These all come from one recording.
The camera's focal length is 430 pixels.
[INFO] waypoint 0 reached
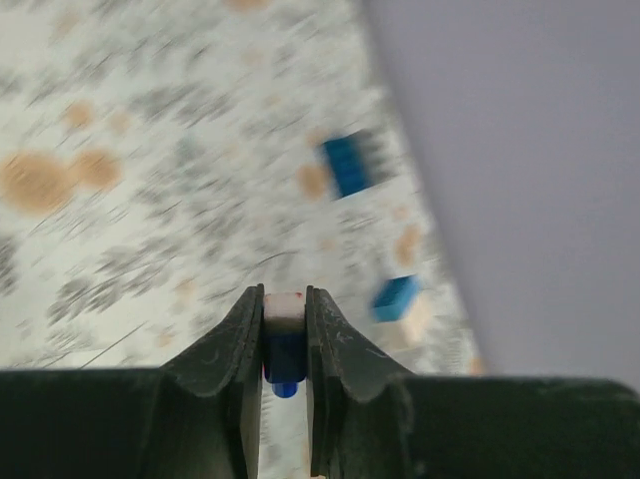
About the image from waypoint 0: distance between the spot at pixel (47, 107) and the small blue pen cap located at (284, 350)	24.7 cm
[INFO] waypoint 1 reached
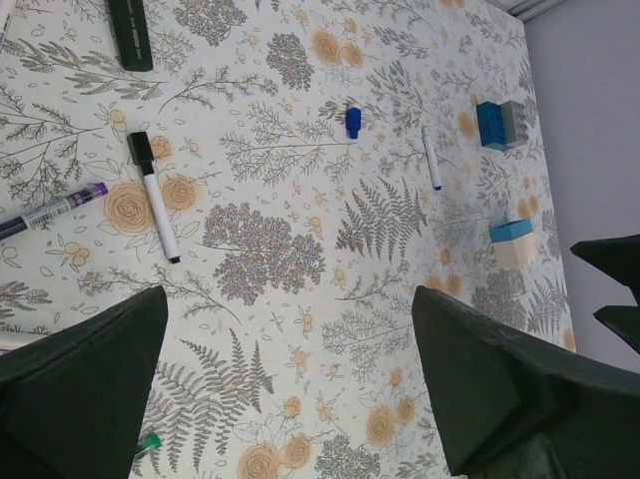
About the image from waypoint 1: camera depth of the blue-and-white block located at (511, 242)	61.6 cm
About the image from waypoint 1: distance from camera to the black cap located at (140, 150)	32.0 cm
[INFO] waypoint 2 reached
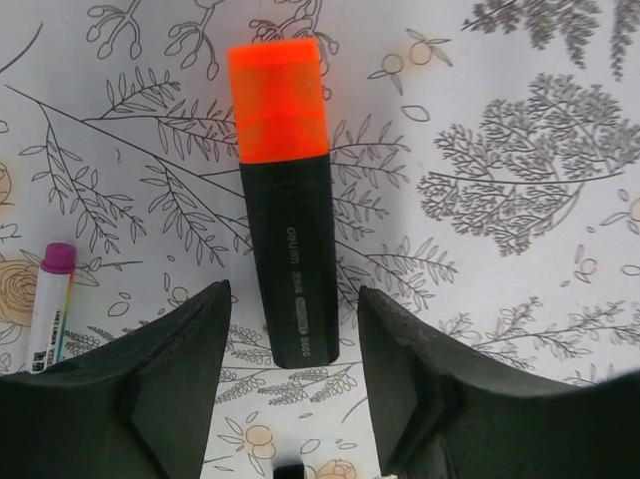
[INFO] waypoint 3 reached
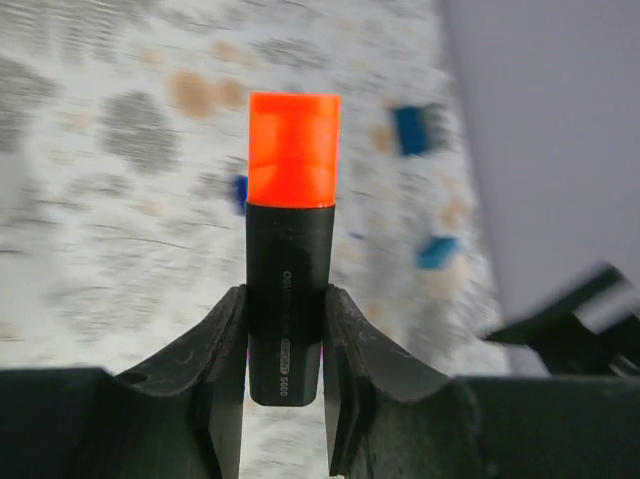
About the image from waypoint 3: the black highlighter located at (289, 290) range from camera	13.2 cm
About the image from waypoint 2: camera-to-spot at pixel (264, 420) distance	16.9 cm
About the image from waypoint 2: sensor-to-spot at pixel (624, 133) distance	14.5 cm
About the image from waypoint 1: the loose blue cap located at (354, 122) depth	47.5 cm
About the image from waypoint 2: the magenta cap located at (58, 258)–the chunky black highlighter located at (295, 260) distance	7.8 cm
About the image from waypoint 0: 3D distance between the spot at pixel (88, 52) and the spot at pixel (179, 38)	8.9 cm
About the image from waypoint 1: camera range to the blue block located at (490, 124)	65.0 cm
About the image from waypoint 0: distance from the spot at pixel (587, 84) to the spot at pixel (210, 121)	45.0 cm
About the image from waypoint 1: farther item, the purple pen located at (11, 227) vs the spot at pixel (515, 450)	the purple pen located at (11, 227)
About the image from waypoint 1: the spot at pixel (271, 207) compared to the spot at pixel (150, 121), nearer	the spot at pixel (150, 121)
